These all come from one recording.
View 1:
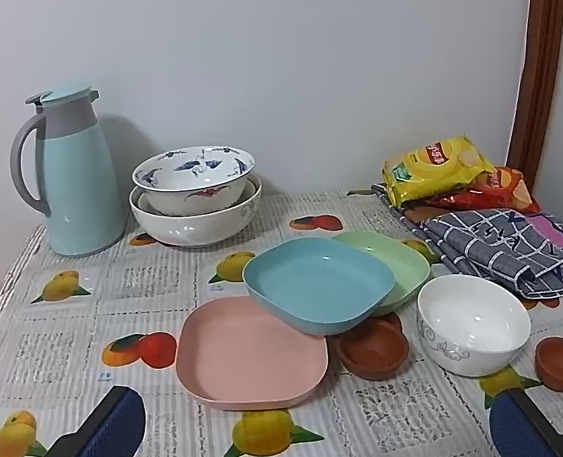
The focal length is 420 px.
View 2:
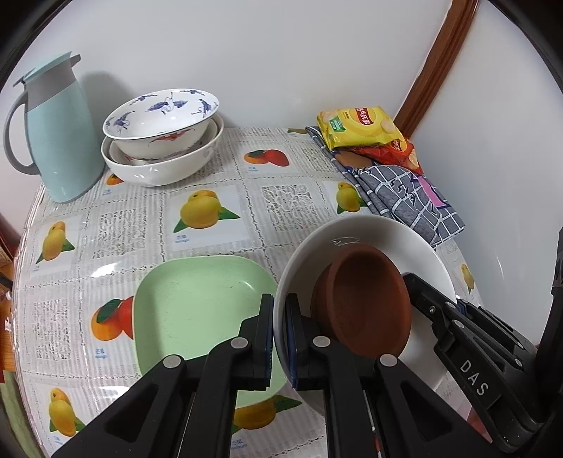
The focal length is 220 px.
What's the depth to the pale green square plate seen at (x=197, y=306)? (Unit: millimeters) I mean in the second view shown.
Approximately 200 mm
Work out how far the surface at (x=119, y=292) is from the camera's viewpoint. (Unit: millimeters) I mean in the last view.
Approximately 193 mm
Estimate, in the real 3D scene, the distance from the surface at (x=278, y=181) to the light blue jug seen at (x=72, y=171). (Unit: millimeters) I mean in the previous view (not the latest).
Approximately 364 mm
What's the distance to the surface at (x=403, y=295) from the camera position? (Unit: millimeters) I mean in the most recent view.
Approximately 123 mm
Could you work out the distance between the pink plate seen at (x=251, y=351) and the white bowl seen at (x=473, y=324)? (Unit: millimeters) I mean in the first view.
Approximately 245 mm
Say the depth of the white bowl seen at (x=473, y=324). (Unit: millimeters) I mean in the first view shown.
Approximately 415 mm
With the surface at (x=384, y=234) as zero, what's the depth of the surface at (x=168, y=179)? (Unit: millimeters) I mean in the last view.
Approximately 119 mm
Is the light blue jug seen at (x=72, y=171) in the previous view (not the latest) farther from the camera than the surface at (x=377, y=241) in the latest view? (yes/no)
Yes
